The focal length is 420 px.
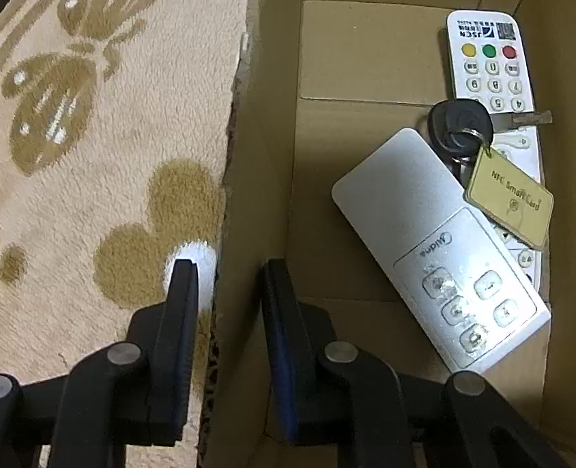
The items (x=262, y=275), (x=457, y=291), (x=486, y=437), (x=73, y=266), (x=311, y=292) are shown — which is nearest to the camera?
(x=486, y=437)

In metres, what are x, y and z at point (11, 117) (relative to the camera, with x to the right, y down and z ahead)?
(-0.200, -0.080, 0.250)

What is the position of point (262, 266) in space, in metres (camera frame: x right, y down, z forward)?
(-0.008, 0.010, 0.133)

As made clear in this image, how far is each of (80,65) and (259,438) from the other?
0.841ft

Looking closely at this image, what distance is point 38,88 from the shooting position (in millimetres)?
252

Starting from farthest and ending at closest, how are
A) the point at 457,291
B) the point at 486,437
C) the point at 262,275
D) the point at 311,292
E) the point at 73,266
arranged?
the point at 73,266, the point at 311,292, the point at 457,291, the point at 262,275, the point at 486,437

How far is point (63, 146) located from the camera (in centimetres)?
23.5

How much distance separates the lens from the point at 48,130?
241 mm

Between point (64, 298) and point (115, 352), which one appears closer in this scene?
point (115, 352)

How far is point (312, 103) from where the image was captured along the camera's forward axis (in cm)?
21.0

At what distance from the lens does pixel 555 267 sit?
0.578 ft

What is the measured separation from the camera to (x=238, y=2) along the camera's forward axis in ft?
0.786

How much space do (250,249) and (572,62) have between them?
172 mm

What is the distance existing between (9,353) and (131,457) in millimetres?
97

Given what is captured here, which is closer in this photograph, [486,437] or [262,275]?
[486,437]

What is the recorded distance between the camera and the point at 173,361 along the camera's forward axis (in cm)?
8.0

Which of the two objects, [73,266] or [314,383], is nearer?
[314,383]

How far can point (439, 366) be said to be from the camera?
0.176 m

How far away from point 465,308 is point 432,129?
79 millimetres

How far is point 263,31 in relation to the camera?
10.9 cm

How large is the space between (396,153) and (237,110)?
0.103 meters

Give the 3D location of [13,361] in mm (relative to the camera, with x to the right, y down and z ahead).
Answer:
(-156, 83, 204)

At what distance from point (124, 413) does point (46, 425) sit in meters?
0.015
